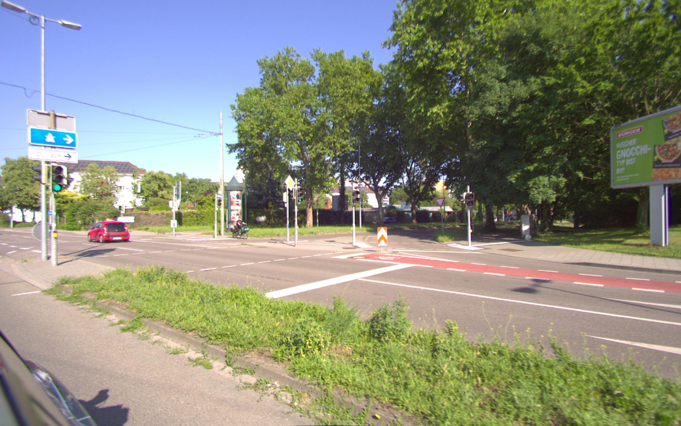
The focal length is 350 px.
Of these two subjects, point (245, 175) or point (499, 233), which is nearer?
point (499, 233)

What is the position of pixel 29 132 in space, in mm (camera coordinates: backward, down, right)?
(-10696, -2339, -9234)

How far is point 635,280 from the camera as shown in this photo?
885 centimetres

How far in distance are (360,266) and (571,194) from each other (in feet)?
68.1

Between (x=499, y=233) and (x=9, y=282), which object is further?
(x=499, y=233)

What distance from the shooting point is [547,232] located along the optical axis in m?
25.3

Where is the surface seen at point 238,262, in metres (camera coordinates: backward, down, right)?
(-12.58, 1.74, -3.42)

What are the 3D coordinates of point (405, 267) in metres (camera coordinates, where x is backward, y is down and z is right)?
(-10.68, 1.63, 2.11)

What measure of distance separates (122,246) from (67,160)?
1106 centimetres

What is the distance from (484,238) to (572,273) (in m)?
15.3

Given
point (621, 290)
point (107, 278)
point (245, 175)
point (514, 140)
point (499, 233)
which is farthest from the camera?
point (245, 175)

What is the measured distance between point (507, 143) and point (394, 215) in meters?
51.6

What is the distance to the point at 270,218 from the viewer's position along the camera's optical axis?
179 feet

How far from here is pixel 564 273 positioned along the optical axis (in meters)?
10.0

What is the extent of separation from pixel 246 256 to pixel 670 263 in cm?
1469

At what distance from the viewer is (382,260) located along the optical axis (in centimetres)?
1250

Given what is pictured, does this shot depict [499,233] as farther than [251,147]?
No

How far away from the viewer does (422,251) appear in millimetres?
17745

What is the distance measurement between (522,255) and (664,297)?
28.8 feet

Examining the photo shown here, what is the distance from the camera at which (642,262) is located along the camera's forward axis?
38.4 feet

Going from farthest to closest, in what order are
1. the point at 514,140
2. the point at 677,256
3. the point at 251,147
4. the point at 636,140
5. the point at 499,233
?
the point at 251,147
the point at 499,233
the point at 514,140
the point at 636,140
the point at 677,256

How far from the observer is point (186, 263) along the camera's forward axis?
1210 cm

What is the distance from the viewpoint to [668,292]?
24.0 ft
